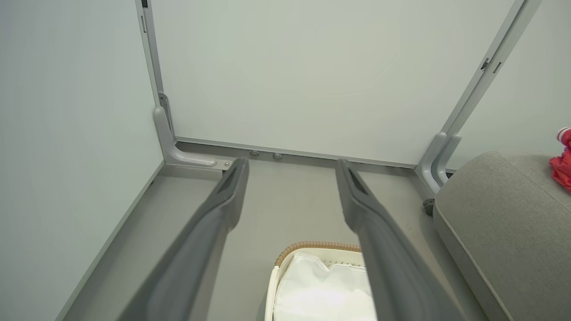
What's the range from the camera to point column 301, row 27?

~58.4 cm

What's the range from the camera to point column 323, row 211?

~70.6 cm

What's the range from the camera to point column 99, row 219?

~41.4 cm

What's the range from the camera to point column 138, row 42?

~47.0 cm

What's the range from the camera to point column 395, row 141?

~80.4 cm

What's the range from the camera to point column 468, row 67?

~65.2 cm

